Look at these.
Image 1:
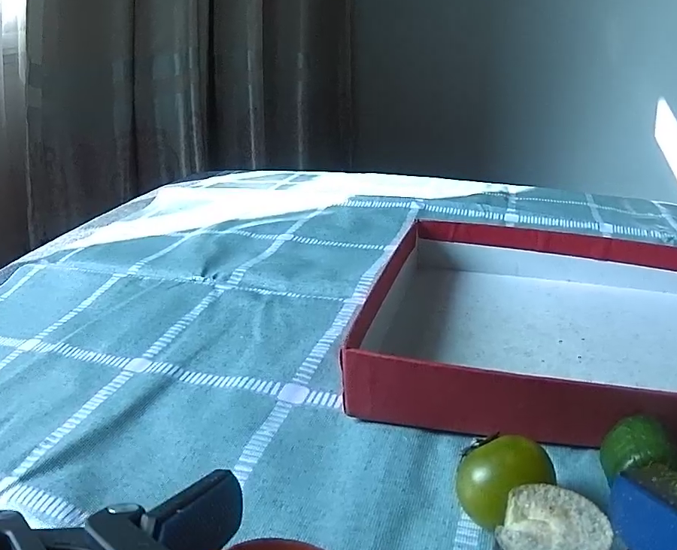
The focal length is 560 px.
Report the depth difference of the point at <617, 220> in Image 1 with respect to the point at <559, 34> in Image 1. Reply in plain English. -53 centimetres.
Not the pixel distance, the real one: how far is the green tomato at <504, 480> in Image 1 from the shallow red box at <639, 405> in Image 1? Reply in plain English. Best guess: 7 centimetres.
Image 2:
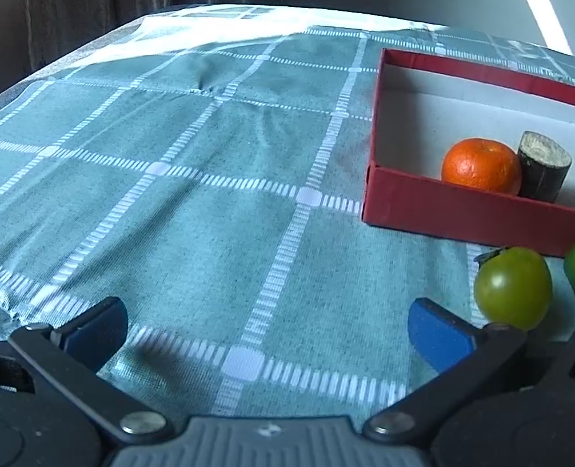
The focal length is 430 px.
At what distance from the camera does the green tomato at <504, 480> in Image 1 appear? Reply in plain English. About 16 centimetres.
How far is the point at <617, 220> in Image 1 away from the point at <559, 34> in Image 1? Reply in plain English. My estimate is 72 centimetres.
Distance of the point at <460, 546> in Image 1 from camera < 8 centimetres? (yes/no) No.
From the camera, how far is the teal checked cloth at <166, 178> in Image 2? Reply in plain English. It's about 23 centimetres away.
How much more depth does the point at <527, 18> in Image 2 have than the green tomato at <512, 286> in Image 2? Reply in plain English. I'd say 74 centimetres.
